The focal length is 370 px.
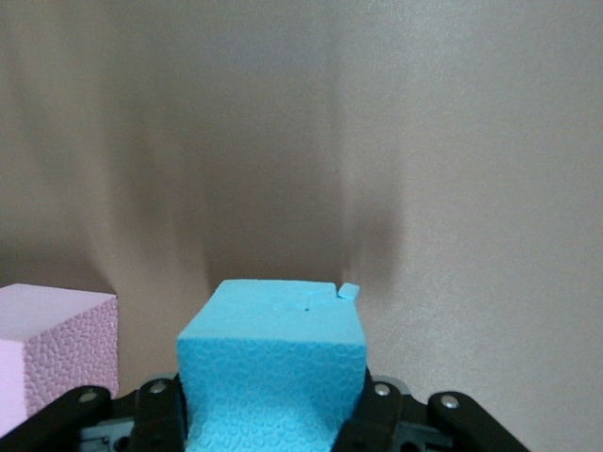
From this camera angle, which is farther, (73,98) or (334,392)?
(73,98)

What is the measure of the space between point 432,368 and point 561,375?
0.198 feet

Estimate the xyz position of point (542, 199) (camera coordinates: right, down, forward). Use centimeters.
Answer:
(10.9, -1.4, 16.6)

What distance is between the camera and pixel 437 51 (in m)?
0.16

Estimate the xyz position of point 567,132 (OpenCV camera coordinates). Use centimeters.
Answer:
(11.7, -4.3, 16.1)

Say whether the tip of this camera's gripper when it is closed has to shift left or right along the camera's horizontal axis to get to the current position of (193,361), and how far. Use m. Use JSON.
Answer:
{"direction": "left", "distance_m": 0.023}

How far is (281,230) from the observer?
182 mm

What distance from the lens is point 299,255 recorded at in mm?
182

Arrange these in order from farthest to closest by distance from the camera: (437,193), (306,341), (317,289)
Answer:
(437,193)
(317,289)
(306,341)

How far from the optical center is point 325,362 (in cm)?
10.6

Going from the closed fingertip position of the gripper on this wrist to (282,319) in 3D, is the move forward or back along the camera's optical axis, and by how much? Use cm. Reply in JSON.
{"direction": "back", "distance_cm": 4.4}

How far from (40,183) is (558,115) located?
0.842 feet

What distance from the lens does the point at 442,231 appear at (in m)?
0.17

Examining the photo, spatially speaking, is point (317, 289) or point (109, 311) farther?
point (109, 311)

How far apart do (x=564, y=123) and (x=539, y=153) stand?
0.63 inches

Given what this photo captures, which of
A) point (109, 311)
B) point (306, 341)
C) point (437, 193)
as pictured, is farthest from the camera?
point (109, 311)

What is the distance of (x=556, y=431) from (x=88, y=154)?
27.5cm

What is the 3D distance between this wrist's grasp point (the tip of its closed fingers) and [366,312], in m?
0.05

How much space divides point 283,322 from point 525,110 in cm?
14.1

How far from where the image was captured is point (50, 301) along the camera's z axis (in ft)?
0.60

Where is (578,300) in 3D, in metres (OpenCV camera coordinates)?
(0.129, 0.033, 0.170)

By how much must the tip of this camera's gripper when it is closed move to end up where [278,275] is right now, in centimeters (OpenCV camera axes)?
(-0.3, -3.9, 2.1)

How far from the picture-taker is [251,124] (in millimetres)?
176

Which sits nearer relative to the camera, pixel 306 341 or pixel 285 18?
pixel 306 341

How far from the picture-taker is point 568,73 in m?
0.16

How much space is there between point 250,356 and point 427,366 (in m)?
0.11

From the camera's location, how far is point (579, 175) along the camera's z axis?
0.16 meters
